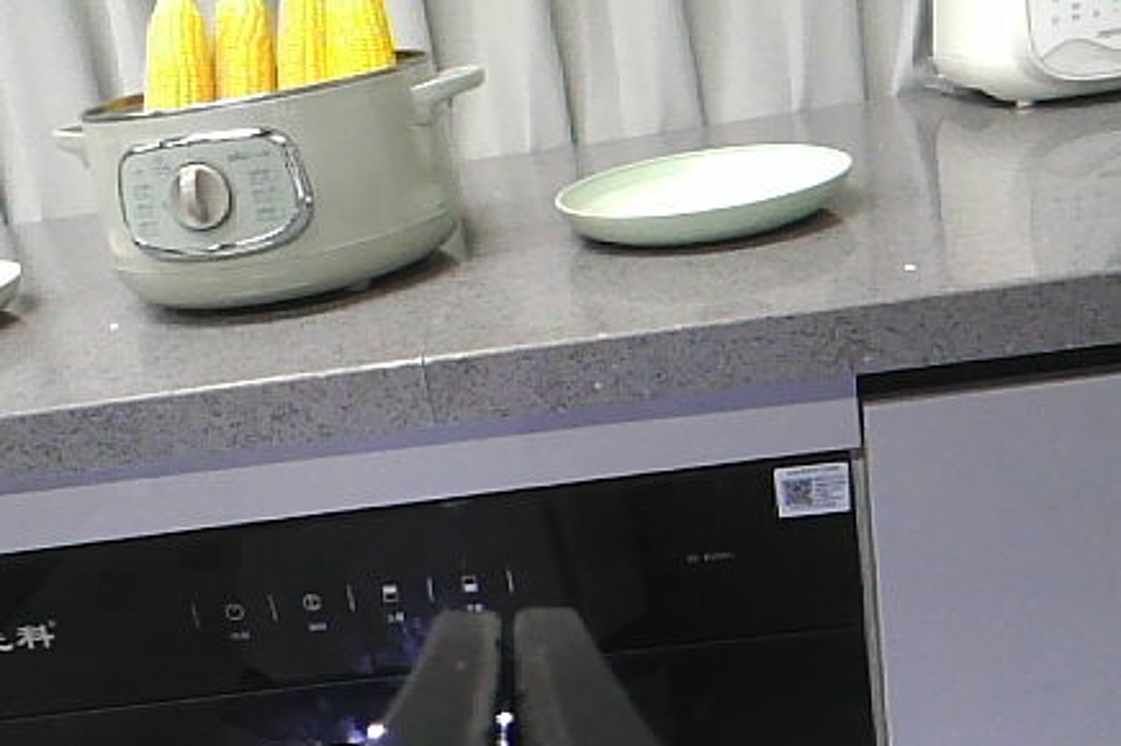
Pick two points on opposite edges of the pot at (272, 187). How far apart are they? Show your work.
Physical span ≈ 22.9 cm
Endpoints: (101, 215), (451, 158)
Span in the image = √((451 − 101)² + (215 − 158)²) = 355 px
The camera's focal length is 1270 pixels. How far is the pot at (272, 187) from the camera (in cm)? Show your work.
Depth = focal length × physical span ÷ span in the image = 1270 × 22.9 ÷ 355 = 81.9 cm
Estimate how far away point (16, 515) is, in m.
0.736
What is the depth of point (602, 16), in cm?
124.4
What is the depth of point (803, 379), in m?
0.666
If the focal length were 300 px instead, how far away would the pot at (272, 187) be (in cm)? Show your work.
Depth = focal length × physical span ÷ span in the image = 300 × 22.9 ÷ 355 = 19.4 cm
